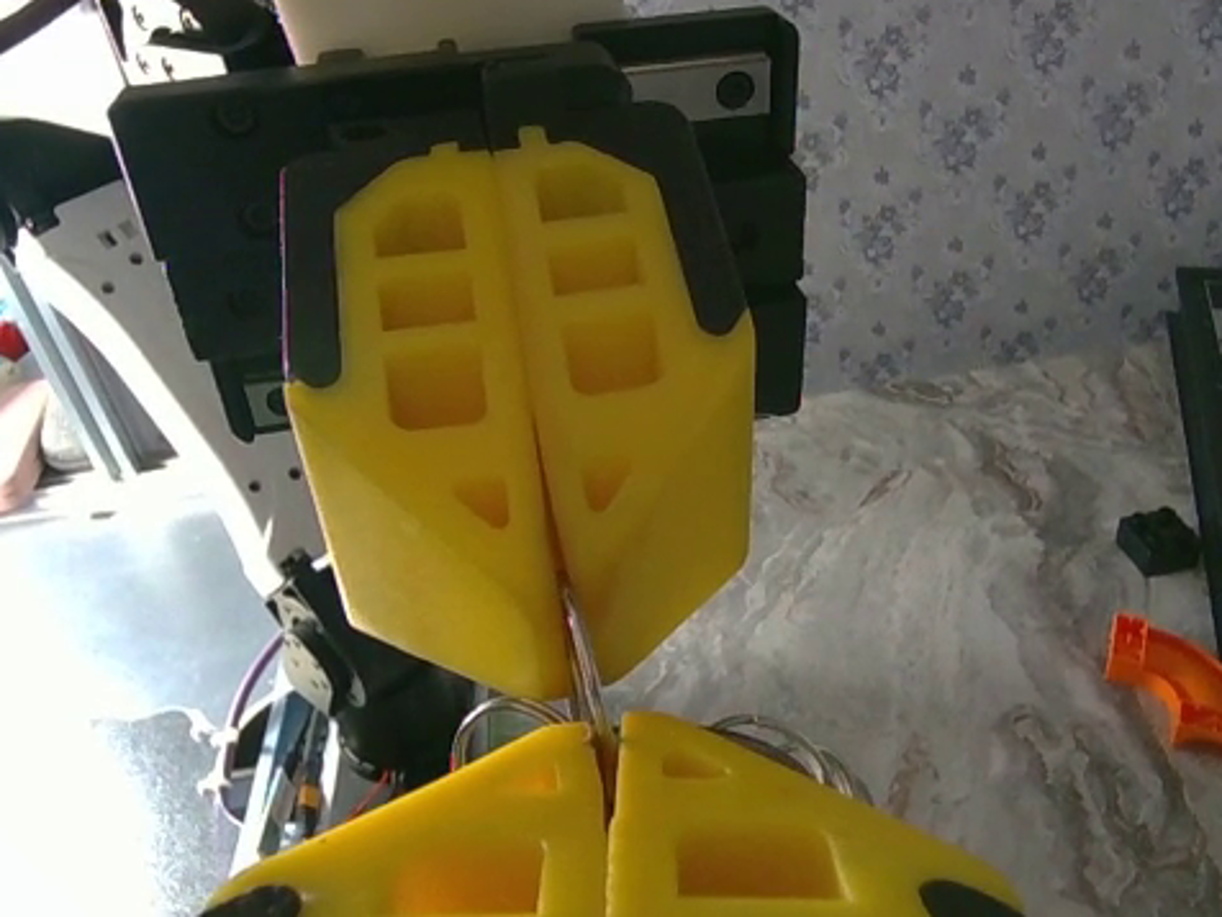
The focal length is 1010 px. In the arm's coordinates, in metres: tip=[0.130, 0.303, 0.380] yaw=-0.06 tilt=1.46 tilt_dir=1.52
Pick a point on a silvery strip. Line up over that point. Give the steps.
Silvery strip: at (576, 646)
Going straight down, the gripper lands: below the image
Offset right in the image ~ -0.001 m
Offset up in the image ~ 0.007 m
Image right, in the arm's axes = (cos(yaw), sin(yaw)) = (cos(-0.06), sin(-0.06)) = (0.998, -0.060)
Image up, in the arm's axes = (-sin(yaw), cos(yaw)) = (0.060, 0.998)
Move = offset right * image right + offset up * image up = -0.001 * (0.998, -0.060) + 0.007 * (0.060, 0.998) = (-0.001, 0.007) m
Goal = tip + move = (0.130, 0.303) + (-0.001, 0.007) = (0.129, 0.310) m
Distance to move = sqrt((-0.001)**2 + 0.007**2) = 0.007 m
Already lined up (within 0.02 m)? 0.007 < 0.02, so yes
